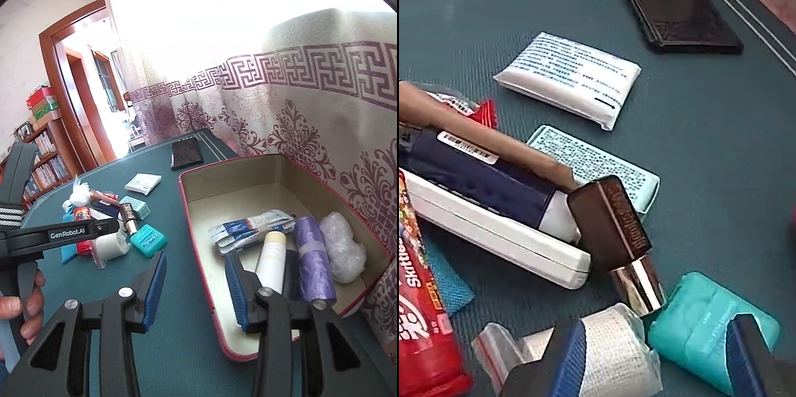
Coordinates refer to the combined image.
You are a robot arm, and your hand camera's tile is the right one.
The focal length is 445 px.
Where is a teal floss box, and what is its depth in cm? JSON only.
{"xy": [702, 320], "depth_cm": 17.8}
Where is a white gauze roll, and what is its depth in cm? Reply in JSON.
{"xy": [612, 367], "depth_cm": 14.3}
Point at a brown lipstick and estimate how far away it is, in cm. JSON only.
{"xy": [619, 229], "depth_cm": 17.8}
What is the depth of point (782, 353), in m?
0.192
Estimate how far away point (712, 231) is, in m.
0.226
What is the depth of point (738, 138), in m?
0.272
